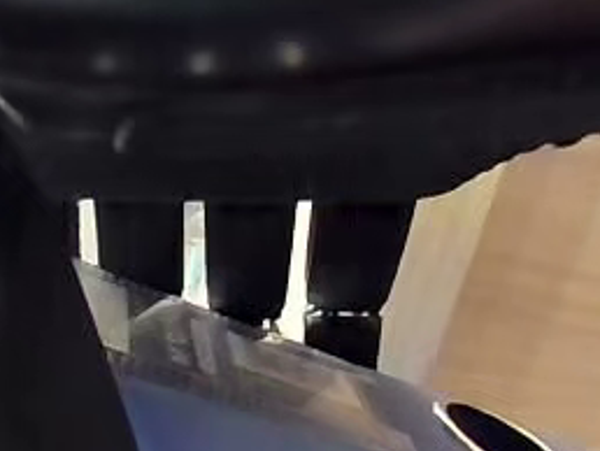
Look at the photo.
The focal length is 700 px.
- What depth does the camera see the spot at pixel (350, 303) at?
A. 13 centimetres
B. 3 centimetres
C. 6 centimetres
- A. 13 centimetres
- What depth does the camera see the spot at pixel (463, 110) at?
A. 7 centimetres
B. 12 centimetres
- A. 7 centimetres
- What depth does the camera see the spot at pixel (340, 315) at?
A. 5 centimetres
B. 21 centimetres
C. 8 centimetres
D. 13 centimetres
- D. 13 centimetres
